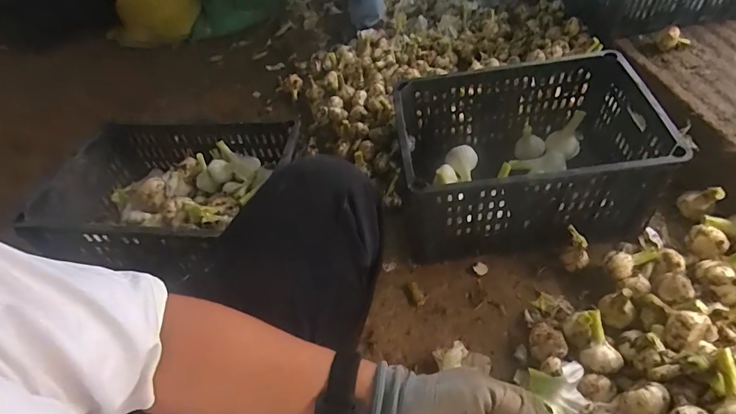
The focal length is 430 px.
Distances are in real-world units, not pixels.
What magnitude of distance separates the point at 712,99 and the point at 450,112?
1.903 ft

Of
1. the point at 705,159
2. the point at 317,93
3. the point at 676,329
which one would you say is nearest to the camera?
the point at 676,329

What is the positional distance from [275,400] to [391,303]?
0.51 meters

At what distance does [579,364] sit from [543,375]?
0.196 ft

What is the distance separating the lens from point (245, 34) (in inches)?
67.48

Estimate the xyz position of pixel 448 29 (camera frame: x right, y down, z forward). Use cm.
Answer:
(27.3, -60.0, 143.4)

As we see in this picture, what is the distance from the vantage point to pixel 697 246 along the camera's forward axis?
766 millimetres

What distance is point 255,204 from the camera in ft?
1.47

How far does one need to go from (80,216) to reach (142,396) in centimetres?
67.9

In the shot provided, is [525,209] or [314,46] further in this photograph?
[314,46]

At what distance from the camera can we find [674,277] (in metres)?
0.68

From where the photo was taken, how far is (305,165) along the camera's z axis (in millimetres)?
456

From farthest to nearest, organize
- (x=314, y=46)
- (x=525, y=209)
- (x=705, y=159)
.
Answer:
1. (x=314, y=46)
2. (x=705, y=159)
3. (x=525, y=209)

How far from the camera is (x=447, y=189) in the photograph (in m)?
0.70

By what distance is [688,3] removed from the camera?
108.5 centimetres

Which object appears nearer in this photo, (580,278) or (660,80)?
(580,278)

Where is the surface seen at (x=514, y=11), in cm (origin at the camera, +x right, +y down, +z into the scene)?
(54.6, -72.5, 156.2)

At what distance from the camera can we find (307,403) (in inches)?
13.07

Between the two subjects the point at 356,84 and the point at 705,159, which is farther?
the point at 356,84

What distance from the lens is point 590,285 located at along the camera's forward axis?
76.7 cm

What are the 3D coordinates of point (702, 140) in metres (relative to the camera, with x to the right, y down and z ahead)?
(0.688, -0.136, 0.854)

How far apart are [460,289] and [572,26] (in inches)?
32.74

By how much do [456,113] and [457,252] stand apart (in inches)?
12.68
